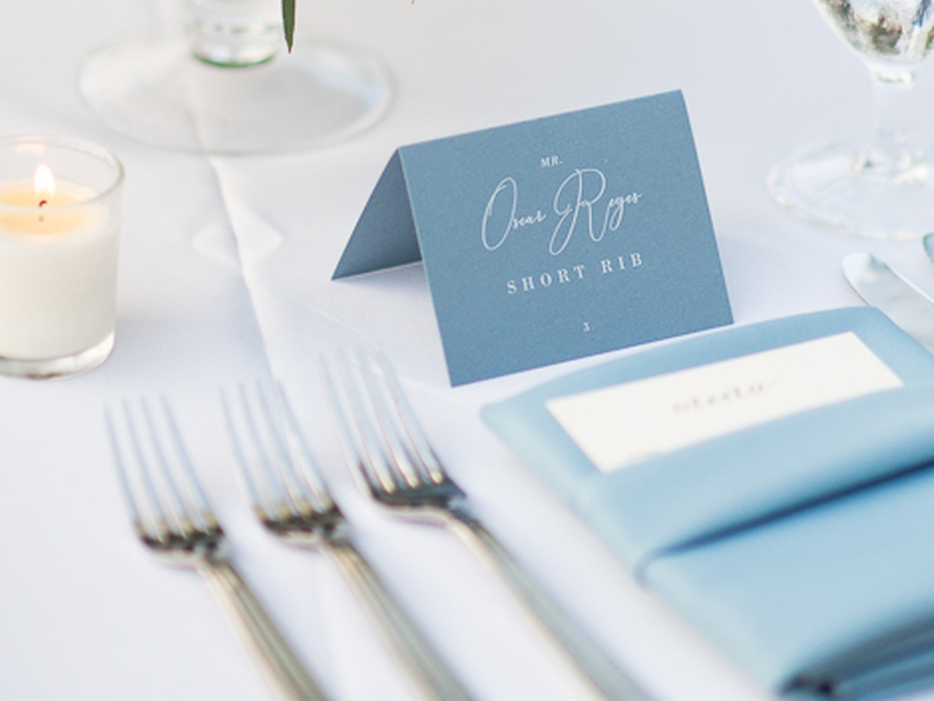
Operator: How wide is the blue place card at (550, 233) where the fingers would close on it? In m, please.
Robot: Just about 0.072 meters.
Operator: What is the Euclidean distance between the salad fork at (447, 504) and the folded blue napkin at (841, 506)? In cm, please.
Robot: Just about 11.0 centimeters.
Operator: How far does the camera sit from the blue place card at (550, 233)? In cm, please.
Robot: Somewhere near 109.3 centimeters.
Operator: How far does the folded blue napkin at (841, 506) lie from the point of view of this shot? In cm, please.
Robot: The camera is 99.4 centimeters from the folded blue napkin at (841, 506).
